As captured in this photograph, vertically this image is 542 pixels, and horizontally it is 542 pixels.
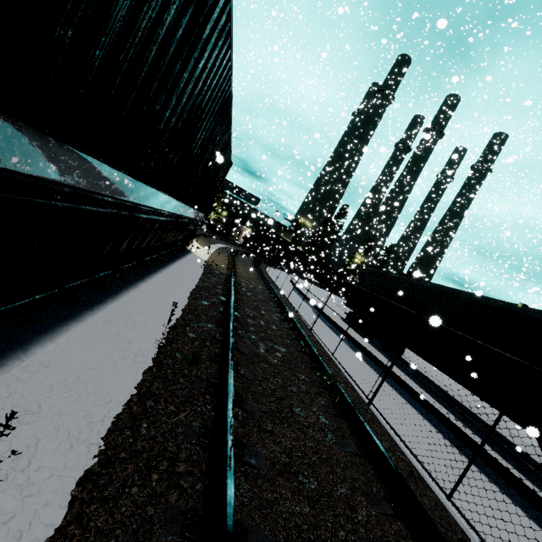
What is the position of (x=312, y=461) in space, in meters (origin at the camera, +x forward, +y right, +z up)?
(2.84, 0.44, -1.99)

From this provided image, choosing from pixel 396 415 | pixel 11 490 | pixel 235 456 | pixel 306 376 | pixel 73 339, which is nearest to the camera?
pixel 11 490

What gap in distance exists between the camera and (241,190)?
58219 millimetres

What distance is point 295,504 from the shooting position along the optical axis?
87.4 inches

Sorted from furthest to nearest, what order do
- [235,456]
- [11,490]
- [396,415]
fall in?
[396,415]
[235,456]
[11,490]

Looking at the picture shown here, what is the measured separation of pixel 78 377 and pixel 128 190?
70.4 inches

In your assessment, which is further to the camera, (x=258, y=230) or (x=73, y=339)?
(x=258, y=230)

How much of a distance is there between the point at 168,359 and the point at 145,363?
0.32 metres

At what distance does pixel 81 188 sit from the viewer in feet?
6.13

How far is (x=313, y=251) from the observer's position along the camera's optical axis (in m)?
66.4

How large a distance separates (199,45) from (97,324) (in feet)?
10.8

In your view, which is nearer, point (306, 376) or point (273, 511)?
point (273, 511)

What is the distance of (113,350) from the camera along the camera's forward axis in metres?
2.87

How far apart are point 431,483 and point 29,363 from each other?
5244 mm

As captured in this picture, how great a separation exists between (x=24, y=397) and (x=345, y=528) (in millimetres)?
2673

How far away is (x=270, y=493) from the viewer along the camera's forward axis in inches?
86.4

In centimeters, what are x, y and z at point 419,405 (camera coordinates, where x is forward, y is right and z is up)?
(905, 497, -448)

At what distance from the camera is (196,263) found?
10078 mm

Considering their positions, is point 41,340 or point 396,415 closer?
point 41,340

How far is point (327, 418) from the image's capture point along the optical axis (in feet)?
12.6

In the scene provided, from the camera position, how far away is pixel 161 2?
6.75 ft

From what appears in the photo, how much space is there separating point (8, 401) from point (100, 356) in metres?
0.89

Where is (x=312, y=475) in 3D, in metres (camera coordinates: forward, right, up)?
(2.64, 0.41, -1.99)
